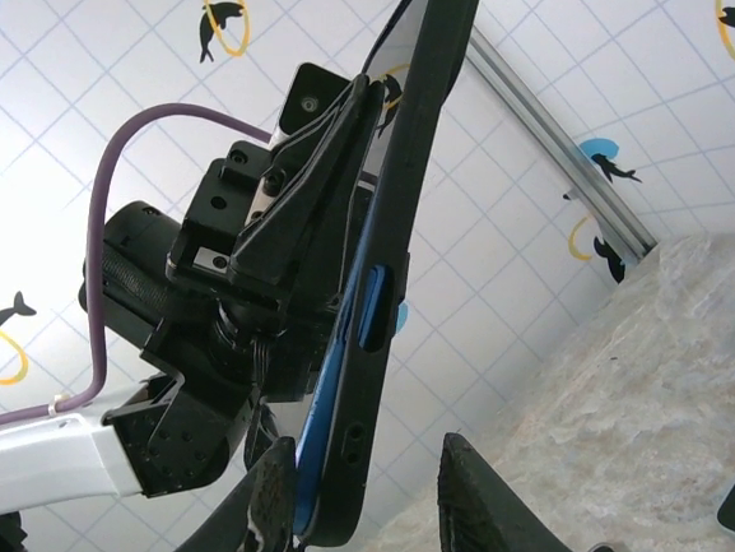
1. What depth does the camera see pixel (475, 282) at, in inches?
30.1
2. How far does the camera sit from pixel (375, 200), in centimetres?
11.0
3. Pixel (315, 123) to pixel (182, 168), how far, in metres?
0.561
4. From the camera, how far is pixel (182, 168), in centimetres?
69.0
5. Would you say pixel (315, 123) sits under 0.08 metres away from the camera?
No.
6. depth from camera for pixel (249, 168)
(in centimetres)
21.8
